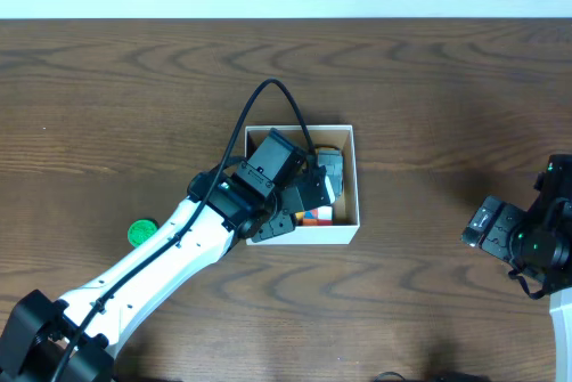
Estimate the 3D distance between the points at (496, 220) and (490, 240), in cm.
2.5
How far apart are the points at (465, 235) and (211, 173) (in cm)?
34.5
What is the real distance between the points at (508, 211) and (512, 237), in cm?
3.4
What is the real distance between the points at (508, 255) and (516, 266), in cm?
1.5
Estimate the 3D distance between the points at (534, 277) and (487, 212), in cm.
9.5
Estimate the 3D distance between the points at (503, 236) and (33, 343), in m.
0.538
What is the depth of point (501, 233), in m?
0.635
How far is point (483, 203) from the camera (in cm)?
65.9
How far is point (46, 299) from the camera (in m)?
0.423
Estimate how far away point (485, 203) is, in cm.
65.8
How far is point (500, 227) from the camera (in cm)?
63.6
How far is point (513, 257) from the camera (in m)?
0.618
